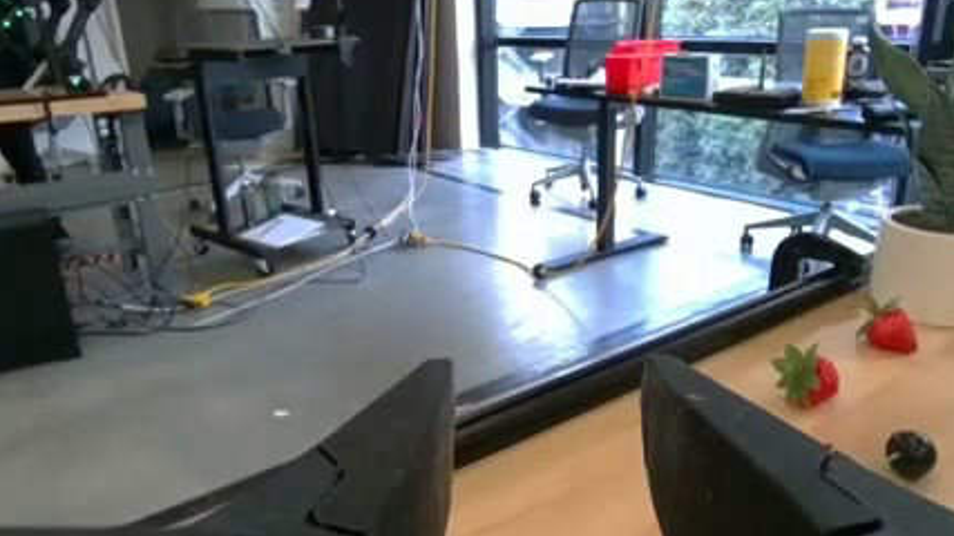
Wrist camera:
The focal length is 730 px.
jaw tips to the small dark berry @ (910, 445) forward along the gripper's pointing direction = 24.0 centimeters.
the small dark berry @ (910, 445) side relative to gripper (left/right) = Right.
